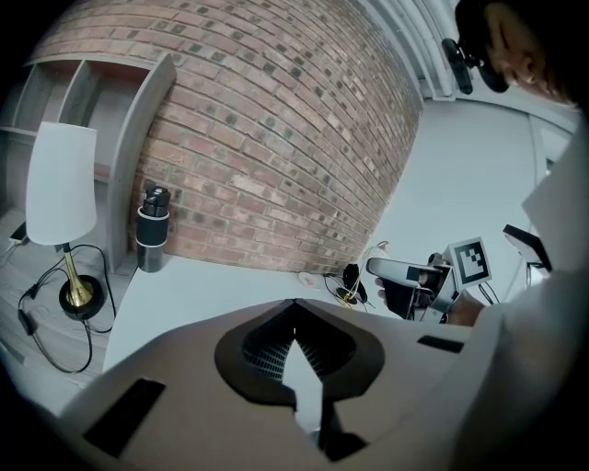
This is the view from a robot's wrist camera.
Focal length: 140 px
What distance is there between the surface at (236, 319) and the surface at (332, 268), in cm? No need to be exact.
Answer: 98 centimeters
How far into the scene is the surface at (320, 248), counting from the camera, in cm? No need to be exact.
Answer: 80 centimeters
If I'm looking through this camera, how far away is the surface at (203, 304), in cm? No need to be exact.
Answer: 34 centimeters
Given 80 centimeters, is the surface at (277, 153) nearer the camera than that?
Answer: Yes
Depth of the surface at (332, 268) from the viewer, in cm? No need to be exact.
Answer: 97 centimeters
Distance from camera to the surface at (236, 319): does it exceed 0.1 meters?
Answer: No
